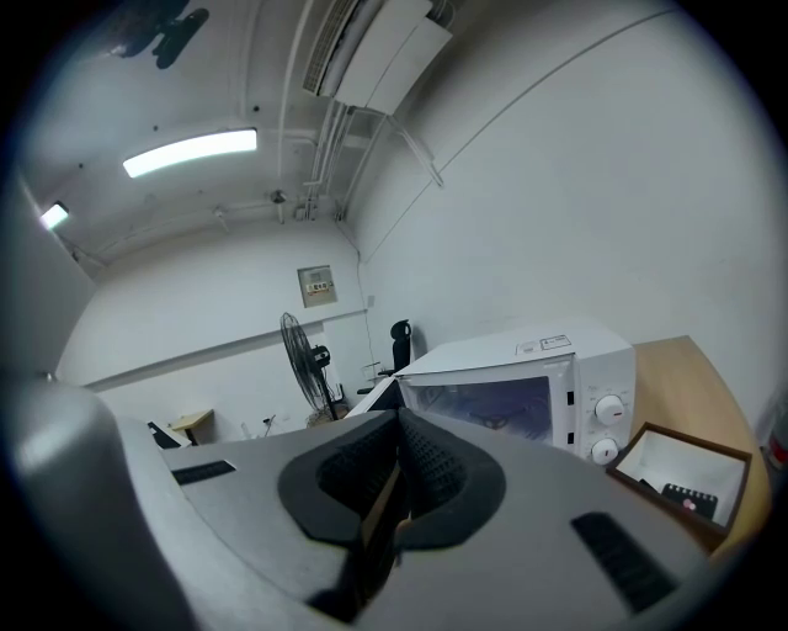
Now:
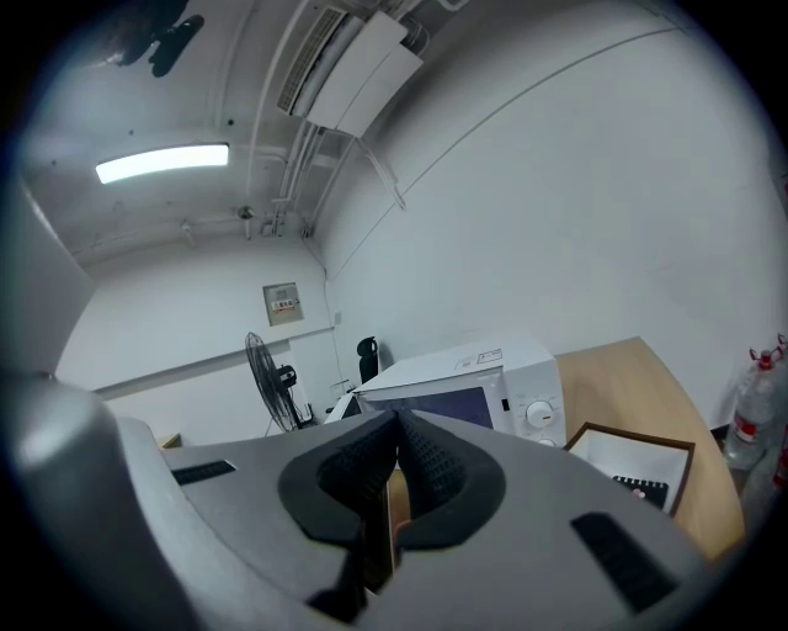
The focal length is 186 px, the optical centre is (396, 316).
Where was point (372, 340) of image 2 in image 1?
[406, 323]
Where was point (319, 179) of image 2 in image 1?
[351, 160]
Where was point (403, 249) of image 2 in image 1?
[441, 229]
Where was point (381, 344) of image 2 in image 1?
[414, 328]
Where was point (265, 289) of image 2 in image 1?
[299, 271]
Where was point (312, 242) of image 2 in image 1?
[345, 224]
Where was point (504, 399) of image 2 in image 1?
[570, 392]
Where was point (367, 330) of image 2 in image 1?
[401, 314]
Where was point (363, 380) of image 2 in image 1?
[398, 363]
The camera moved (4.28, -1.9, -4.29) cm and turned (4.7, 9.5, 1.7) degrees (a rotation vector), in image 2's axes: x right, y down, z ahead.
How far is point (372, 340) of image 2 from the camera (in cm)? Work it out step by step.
In image 1: (406, 323)
Lens distortion: small
Corrected for the turn = (406, 323) rotated by (-4.7, -9.5, -1.7) degrees = (375, 339)
Parallax in x = 375 − 372 = 3 px, too small to triangulate
Depth ≈ 196.4 cm
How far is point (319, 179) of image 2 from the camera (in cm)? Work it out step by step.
In image 1: (351, 160)
Lens distortion: too large to triangulate
Depth ≈ 210.8 cm
